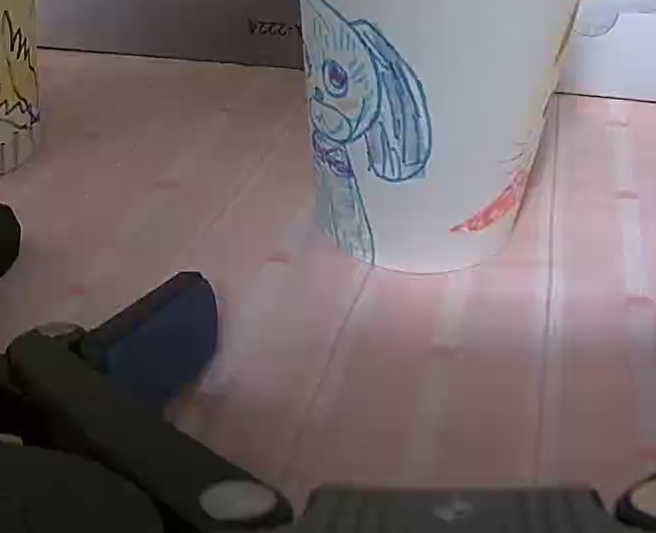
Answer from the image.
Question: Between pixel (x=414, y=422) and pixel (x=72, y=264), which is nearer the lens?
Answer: Pixel (x=414, y=422) is closer.

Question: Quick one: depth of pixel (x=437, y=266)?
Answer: Close to 18 cm.

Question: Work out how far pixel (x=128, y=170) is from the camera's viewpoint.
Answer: It's about 22 cm away.

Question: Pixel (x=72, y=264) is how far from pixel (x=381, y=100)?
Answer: ~9 cm

